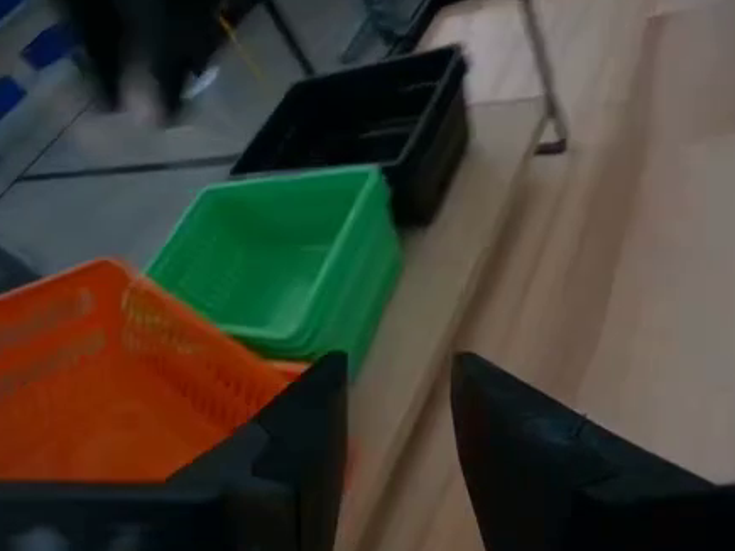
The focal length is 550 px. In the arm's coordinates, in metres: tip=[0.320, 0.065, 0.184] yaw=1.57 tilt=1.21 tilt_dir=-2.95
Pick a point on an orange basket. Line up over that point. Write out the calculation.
Orange basket: at (75, 382)
Where the gripper would land: below the picture
Offset right in the picture ≈ -0.210 m
Offset up in the picture ≈ 0.107 m
Picture right, in the arm's axes = (cos(yaw), sin(yaw)) = (cos(1.57), sin(1.57)) = (0.001, 1.000)
Picture up, in the arm's axes = (-sin(yaw), cos(yaw)) = (-1.000, 0.001)
Move = offset right × picture right + offset up × picture up = -0.210 × (0.001, 1.000) + 0.107 × (-1.000, 0.001) = (-0.107, -0.210) m
Goal = tip + move = (0.320, 0.065) + (-0.107, -0.210) = (0.213, -0.145) m
Distance to move = √((-0.107)² + (-0.210)²) = 0.236 m
Lined up to begin with (within 0.02 m)? 0.236 ≥ 0.02, so no
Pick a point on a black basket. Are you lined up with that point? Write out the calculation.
Black basket: at (372, 114)
Where the gripper would land: below the picture
Offset right in the picture ≈ -0.046 m
Offset up in the picture ≈ 0.319 m
Picture right, in the arm's axes = (cos(yaw), sin(yaw)) = (cos(1.57), sin(1.57)) = (0.001, 1.000)
Picture up, in the arm's axes = (-sin(yaw), cos(yaw)) = (-1.000, 0.001)
Move = offset right × picture right + offset up × picture up = -0.046 × (0.001, 1.000) + 0.319 × (-1.000, 0.001) = (-0.319, -0.046) m
Goal = tip + move = (0.320, 0.065) + (-0.319, -0.046) = (0.001, 0.019) m
Distance to move = √((-0.319)² + (-0.046)²) = 0.322 m
Lined up (within 0.02 m)? 0.322 ≥ 0.02, so no
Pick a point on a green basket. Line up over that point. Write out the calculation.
Green basket: at (277, 257)
Where the gripper would land: below the picture
Offset right in the picture ≈ -0.132 m
Offset up in the picture ≈ 0.224 m
Picture right, in the arm's axes = (cos(yaw), sin(yaw)) = (cos(1.57), sin(1.57)) = (0.001, 1.000)
Picture up, in the arm's axes = (-sin(yaw), cos(yaw)) = (-1.000, 0.001)
Move = offset right × picture right + offset up × picture up = -0.132 × (0.001, 1.000) + 0.224 × (-1.000, 0.001) = (-0.224, -0.132) m
Goal = tip + move = (0.320, 0.065) + (-0.224, -0.132) = (0.096, -0.067) m
Distance to move = √((-0.224)² + (-0.132)²) = 0.260 m
Lined up to begin with (within 0.02 m)? 0.260 ≥ 0.02, so no
